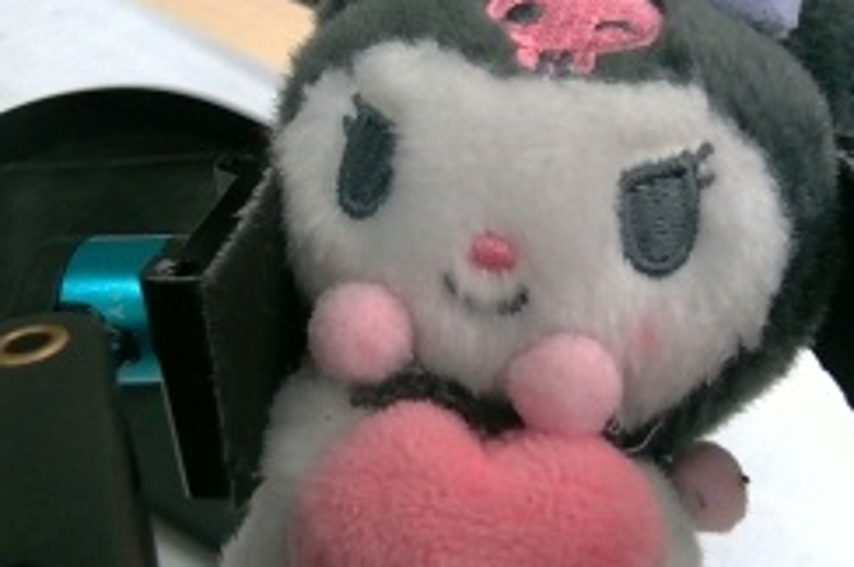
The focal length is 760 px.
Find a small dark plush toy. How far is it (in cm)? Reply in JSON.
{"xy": [547, 183], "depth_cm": 7.5}
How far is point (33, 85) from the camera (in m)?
0.36
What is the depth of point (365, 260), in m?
0.08
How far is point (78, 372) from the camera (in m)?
0.07
